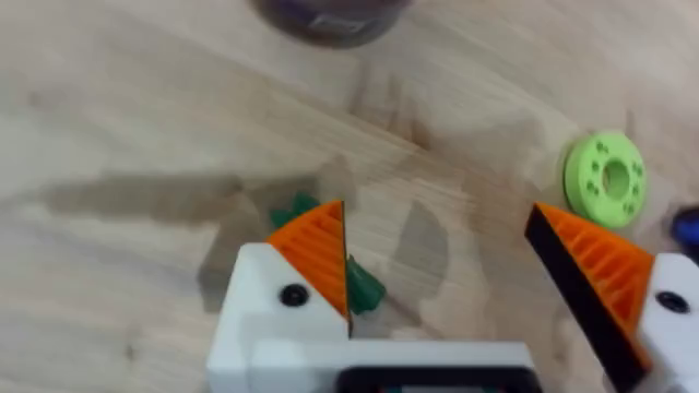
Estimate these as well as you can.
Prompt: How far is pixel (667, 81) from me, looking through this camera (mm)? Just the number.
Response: 433

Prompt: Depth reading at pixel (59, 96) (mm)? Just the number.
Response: 232

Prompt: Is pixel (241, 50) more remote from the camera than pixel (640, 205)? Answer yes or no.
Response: No

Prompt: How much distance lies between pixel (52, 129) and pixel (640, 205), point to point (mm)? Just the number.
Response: 510

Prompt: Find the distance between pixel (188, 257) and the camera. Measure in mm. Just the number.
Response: 252

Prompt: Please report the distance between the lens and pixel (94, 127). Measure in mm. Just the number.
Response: 237

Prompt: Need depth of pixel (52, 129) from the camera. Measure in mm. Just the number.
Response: 230

